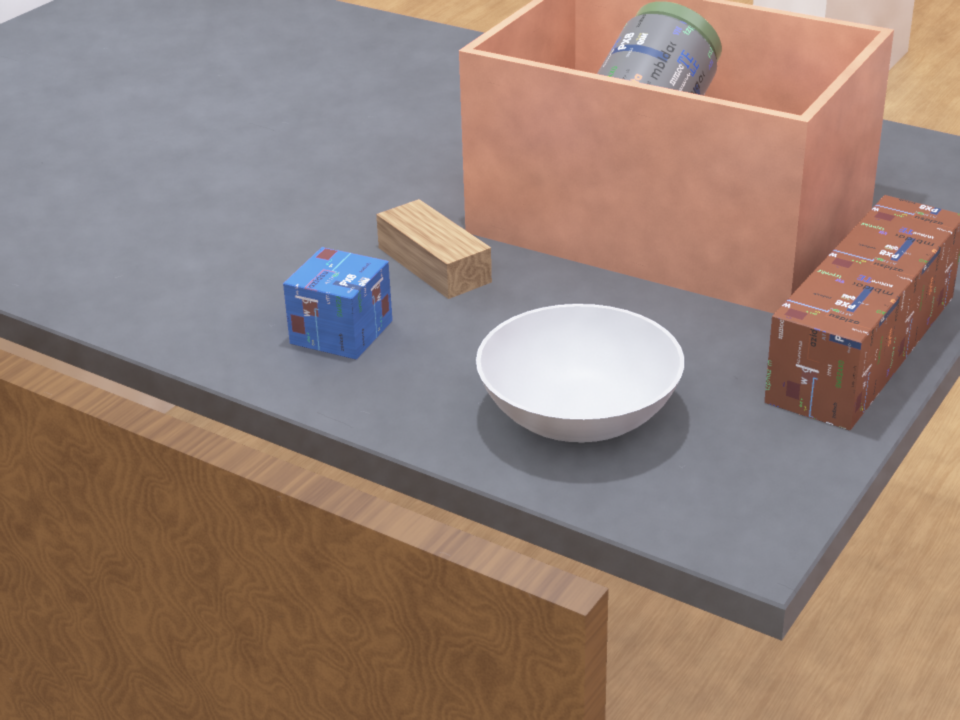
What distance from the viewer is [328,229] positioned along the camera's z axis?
4.582 feet

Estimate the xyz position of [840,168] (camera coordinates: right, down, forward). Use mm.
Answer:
(291, -155, 1272)

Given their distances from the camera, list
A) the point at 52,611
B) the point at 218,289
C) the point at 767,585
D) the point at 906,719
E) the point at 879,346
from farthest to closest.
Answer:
the point at 906,719 → the point at 218,289 → the point at 879,346 → the point at 767,585 → the point at 52,611

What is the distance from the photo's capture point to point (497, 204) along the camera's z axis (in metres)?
1.350

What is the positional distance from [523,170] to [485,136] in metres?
0.043

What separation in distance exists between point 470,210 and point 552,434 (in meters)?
0.338

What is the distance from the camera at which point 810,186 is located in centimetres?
121.1

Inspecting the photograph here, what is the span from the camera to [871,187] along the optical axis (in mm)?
1375

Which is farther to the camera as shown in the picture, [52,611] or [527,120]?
[527,120]

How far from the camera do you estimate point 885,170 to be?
1462 mm

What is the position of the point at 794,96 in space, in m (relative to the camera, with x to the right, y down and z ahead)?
(0.274, -0.229, 1.370)

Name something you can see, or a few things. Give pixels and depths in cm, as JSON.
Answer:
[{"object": "block", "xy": [434, 248], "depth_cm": 129.6}]

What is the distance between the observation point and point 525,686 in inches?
27.84

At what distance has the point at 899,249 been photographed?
1188mm

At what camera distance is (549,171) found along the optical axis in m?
1.305

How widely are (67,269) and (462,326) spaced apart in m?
0.356

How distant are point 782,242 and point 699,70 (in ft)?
0.564

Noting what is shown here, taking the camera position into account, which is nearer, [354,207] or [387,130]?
[354,207]
